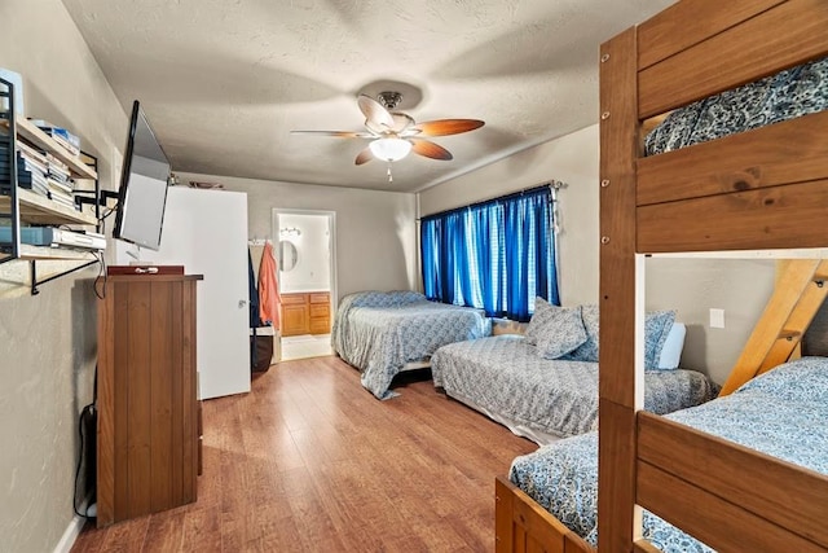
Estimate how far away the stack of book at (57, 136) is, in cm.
133.4
